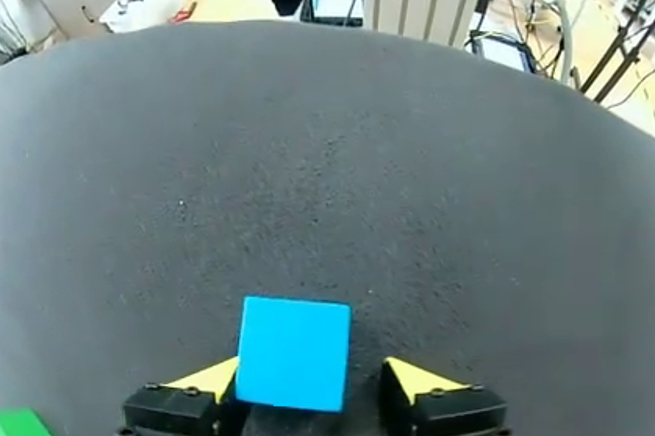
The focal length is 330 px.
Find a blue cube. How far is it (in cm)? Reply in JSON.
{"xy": [294, 349], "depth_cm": 8.8}
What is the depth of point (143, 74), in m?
0.17
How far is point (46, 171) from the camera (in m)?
0.16
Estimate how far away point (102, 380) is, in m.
0.12
